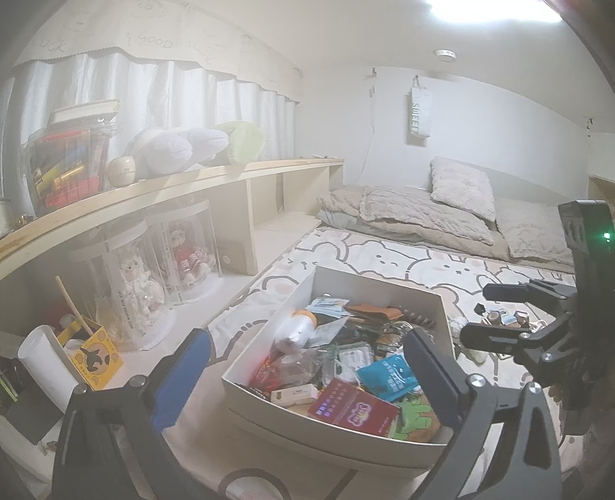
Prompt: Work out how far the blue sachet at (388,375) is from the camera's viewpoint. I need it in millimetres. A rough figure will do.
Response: 262 millimetres

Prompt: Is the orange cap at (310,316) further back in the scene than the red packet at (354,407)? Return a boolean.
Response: true

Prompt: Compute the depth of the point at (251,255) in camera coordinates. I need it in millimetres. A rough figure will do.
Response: 583 millimetres

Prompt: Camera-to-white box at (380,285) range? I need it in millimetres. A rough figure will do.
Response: 439 millimetres

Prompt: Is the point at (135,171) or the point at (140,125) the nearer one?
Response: the point at (135,171)

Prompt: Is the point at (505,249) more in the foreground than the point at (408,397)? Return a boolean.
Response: false

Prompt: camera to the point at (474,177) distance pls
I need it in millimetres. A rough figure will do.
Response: 972 millimetres

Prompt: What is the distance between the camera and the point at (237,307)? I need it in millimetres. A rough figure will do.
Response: 503 millimetres

